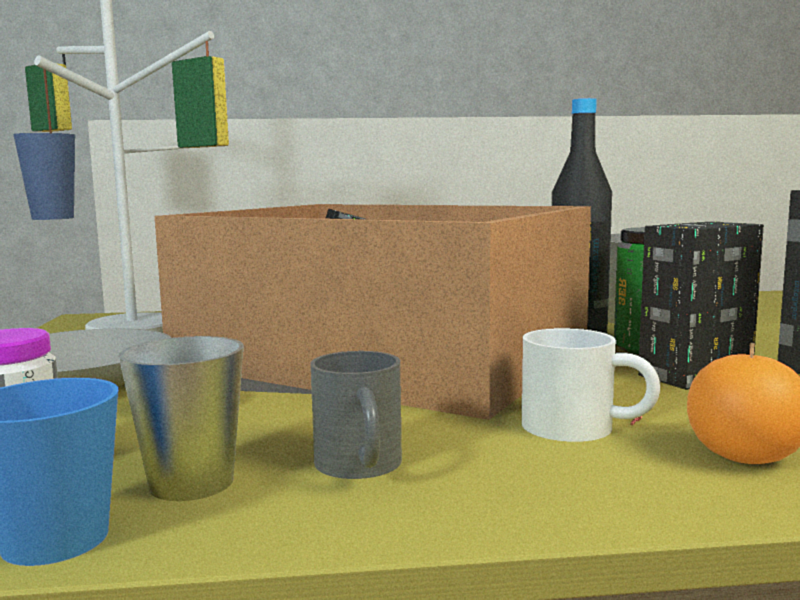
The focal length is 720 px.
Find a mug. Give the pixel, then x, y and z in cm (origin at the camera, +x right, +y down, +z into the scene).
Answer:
(576, 384), at (13.9, 6.6, 56.3)

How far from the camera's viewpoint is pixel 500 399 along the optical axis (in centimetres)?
64.1

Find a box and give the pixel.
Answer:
[698,296]

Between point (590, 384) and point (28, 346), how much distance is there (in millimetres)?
414

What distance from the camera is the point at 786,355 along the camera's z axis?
682mm

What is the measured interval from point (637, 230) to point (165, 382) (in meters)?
0.58

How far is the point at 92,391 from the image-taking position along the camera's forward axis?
0.45 metres

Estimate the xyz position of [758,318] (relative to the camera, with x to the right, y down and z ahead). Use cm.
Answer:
(51.5, 2.7, 102.9)

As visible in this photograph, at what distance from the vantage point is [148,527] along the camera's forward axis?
0.44 metres

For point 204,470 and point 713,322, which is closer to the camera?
point 204,470

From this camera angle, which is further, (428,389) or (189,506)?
(428,389)

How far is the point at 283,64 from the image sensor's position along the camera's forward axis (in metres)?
3.09

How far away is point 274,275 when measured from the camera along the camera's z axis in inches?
28.25

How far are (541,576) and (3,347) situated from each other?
1.242 ft

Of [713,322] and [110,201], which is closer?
[713,322]

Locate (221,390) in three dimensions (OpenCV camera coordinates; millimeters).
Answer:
(-117, 59, 470)

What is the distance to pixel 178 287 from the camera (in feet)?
2.59

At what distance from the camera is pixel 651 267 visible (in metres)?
0.72

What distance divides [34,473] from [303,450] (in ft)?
0.71
